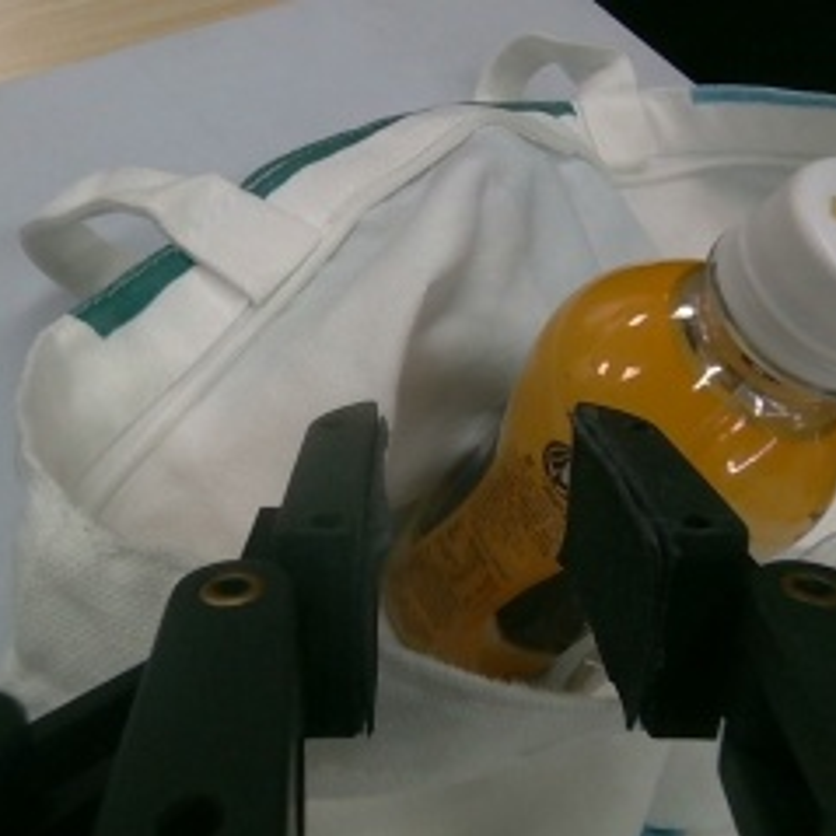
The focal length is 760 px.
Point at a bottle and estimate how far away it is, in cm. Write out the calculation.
Pixel: (732, 341)
Opposite edges: (544, 333), (812, 524)
Size in pixels = √((812 − 544)² + (524 − 333)²) = 329 px
Real size ≈ 5.2 cm
Distance from the camera = focal length × real size / size in pixels = 760 × 5.2 / 329 = 12.0 cm
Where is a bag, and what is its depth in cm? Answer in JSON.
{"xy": [358, 278], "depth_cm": 17.1}
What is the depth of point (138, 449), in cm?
14.6
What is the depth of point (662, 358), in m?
0.11
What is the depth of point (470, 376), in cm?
18.3
